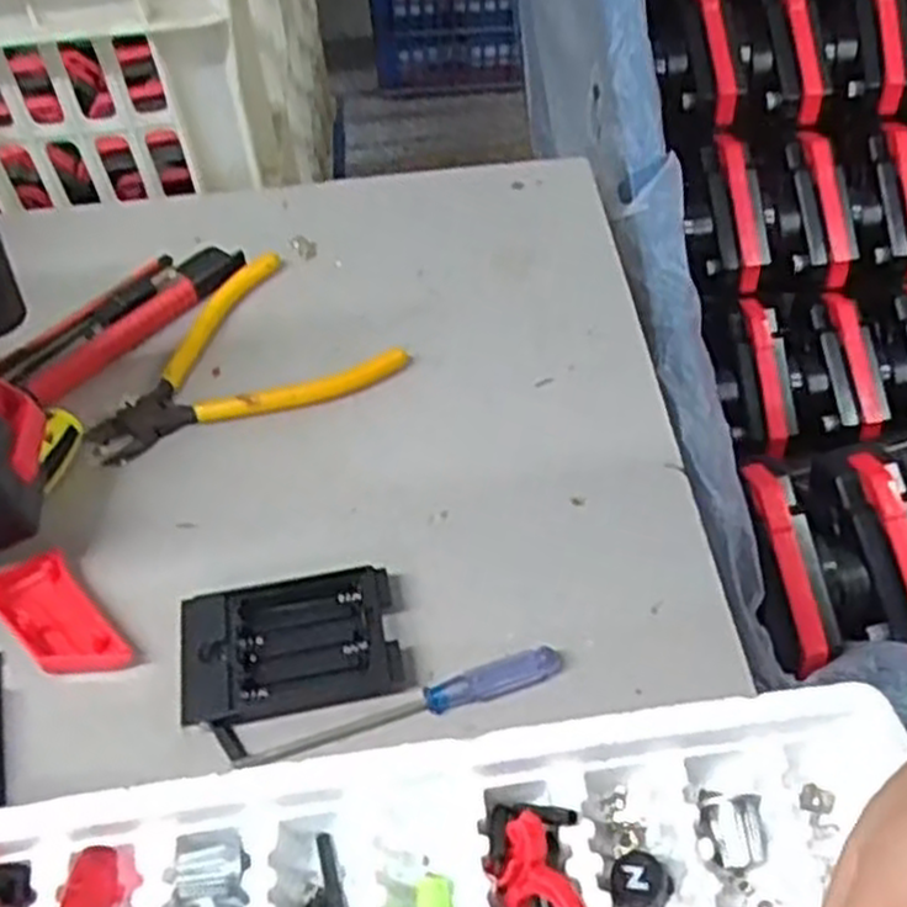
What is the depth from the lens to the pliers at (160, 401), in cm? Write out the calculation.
Edges: (84, 442), (398, 347)
Physical span across the view ~ 16.8 cm
Span in pixels = sqrt((398 - 84)**2 + (442 - 347)**2) = 328 px
Focal length ~ 930 px
Distance = focal length * physical span / span in pixels = 930 * 16.8 / 328 = 47.6 cm
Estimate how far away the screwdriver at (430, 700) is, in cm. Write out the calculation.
Edges: (242, 768), (562, 655)
Physical span across the view ~ 12.6 cm
Span in pixels = sqrt((562 - 242)**2 + (768 - 655)**2) = 339 px
Distance = focal length * physical span / span in pixels = 930 * 12.6 / 339 = 34.6 cm
